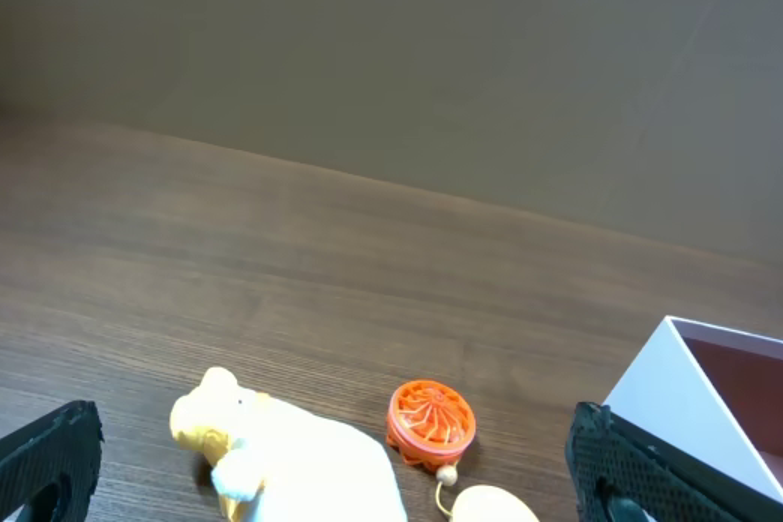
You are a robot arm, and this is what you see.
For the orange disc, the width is 52 millimetres.
